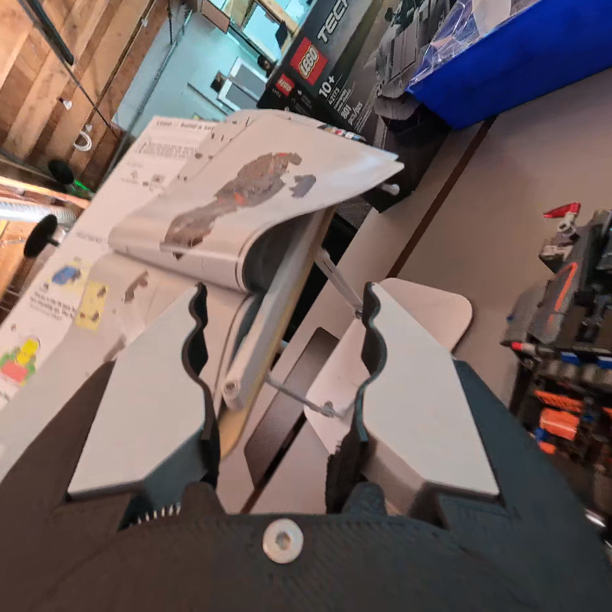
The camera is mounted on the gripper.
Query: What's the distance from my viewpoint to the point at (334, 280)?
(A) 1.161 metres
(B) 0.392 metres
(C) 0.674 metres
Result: (B) 0.392 metres
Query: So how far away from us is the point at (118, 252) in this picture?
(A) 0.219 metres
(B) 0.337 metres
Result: (B) 0.337 metres
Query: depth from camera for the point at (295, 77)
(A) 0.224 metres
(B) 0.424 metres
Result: (B) 0.424 metres
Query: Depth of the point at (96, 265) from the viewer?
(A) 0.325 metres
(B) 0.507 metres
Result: (A) 0.325 metres
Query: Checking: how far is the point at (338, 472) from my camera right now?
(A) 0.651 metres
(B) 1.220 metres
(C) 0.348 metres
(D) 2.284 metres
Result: (C) 0.348 metres
